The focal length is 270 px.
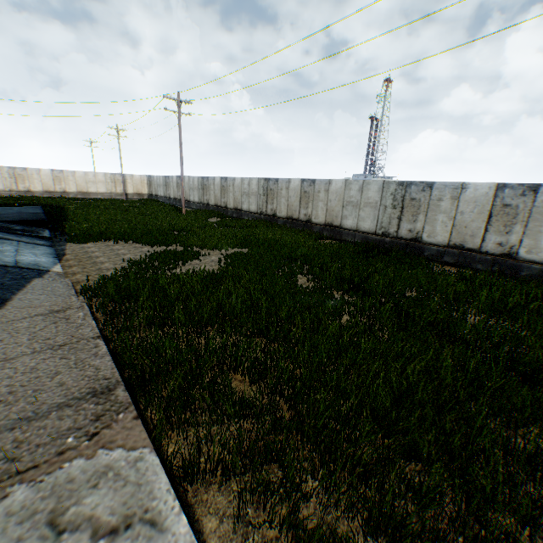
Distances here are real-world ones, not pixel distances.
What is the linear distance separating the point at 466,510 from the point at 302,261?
30.6 feet

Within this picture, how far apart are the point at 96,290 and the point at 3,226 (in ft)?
34.8

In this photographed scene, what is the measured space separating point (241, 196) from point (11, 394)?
905 inches

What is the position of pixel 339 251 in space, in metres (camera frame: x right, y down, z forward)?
(3.24, -0.95, 12.88)

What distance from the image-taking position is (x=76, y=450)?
102 inches

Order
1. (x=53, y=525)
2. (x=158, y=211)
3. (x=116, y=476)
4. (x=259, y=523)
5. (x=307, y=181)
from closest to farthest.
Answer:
(x=53, y=525) < (x=116, y=476) < (x=259, y=523) < (x=307, y=181) < (x=158, y=211)

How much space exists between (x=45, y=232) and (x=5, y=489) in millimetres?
15852

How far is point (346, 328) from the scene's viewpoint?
6125 mm

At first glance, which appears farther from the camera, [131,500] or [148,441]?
[148,441]

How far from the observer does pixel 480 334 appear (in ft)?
20.1

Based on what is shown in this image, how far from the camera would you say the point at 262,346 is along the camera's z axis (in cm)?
565

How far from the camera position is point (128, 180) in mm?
41875

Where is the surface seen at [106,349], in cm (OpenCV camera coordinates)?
(-251, 119, 413)

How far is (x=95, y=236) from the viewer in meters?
13.8

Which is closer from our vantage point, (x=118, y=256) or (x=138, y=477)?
(x=138, y=477)

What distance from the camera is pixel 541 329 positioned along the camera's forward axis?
6.57 metres

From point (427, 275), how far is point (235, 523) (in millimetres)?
10514

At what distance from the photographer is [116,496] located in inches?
88.2

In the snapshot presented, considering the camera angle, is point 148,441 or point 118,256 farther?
point 118,256

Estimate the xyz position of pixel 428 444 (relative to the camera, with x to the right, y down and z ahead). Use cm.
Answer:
(181, 199, 313)

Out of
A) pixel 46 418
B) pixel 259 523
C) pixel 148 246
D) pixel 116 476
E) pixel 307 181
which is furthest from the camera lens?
pixel 307 181

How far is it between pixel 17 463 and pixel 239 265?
8199 millimetres

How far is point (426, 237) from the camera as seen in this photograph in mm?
13430
